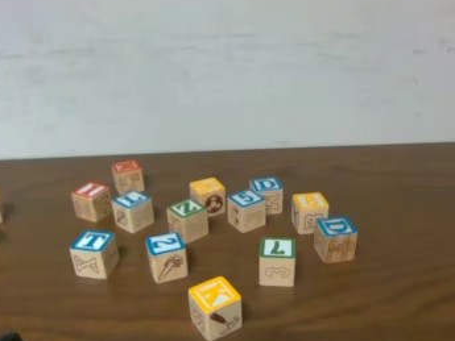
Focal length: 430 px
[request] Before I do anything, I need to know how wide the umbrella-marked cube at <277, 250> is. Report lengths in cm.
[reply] 2.9 cm
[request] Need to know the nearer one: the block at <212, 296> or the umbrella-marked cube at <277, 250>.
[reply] the block
